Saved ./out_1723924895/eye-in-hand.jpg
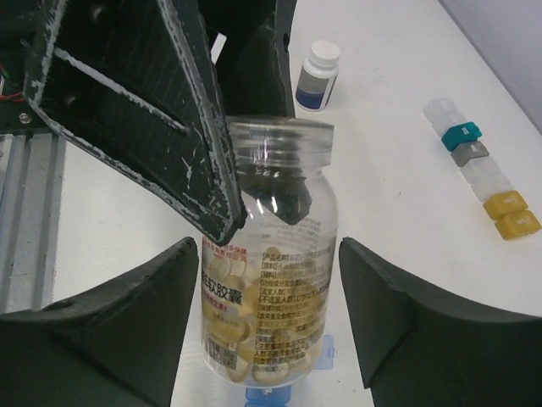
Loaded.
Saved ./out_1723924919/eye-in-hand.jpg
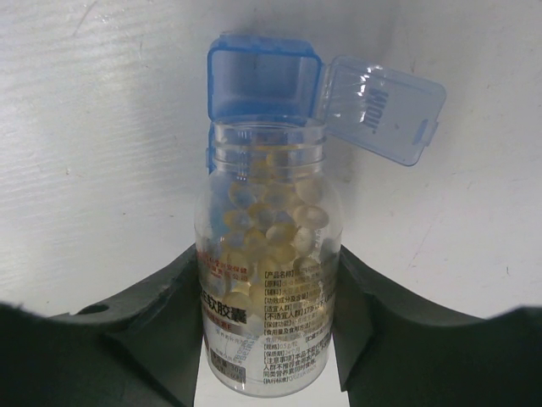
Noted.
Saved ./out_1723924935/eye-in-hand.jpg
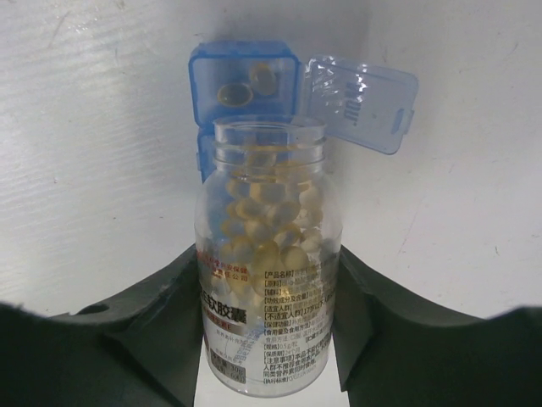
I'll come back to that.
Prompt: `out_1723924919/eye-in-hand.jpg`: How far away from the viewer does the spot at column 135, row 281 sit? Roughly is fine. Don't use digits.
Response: Twenty-one centimetres

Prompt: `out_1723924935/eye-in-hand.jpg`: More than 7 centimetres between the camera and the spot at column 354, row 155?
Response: Yes

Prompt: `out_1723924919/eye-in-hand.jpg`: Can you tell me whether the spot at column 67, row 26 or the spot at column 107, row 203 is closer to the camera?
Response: The spot at column 67, row 26

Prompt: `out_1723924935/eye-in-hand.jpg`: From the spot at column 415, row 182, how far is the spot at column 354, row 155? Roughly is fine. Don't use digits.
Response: Four centimetres

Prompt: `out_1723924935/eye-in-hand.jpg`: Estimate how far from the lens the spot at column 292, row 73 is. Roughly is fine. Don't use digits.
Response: Twelve centimetres

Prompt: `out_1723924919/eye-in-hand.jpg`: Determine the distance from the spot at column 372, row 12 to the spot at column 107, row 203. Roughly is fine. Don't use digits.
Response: Fifteen centimetres

